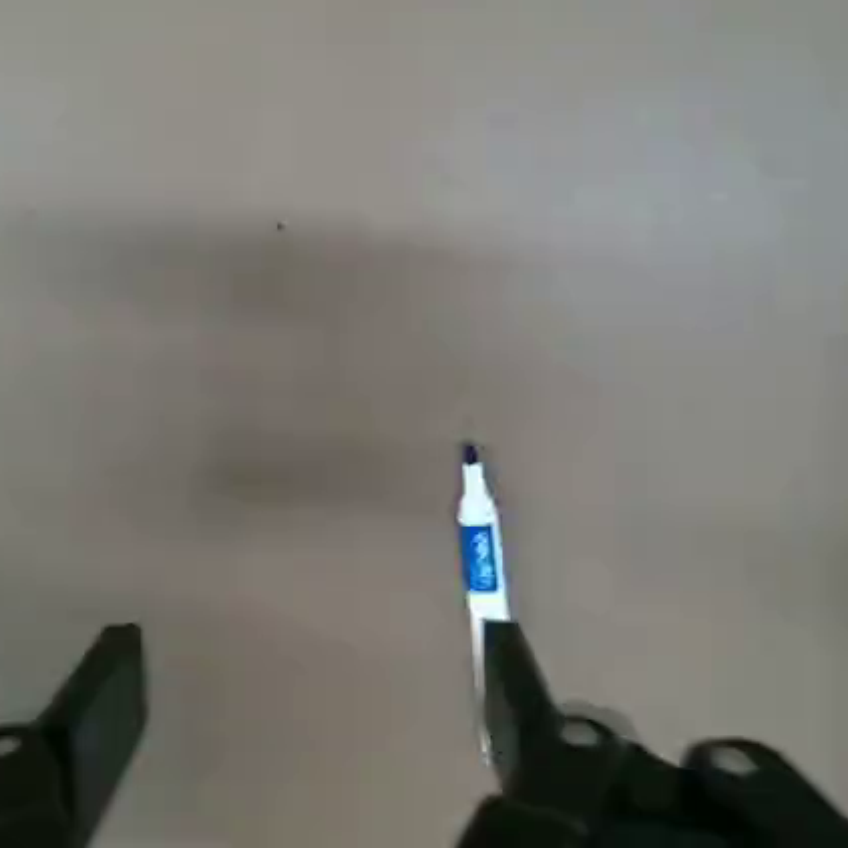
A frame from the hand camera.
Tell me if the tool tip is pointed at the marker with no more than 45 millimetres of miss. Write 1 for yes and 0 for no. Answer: 0
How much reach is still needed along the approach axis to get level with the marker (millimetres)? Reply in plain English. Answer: The forward offset of the marker from the gripper's fingertips along the gripper's pointing direction is 149 millimetres.
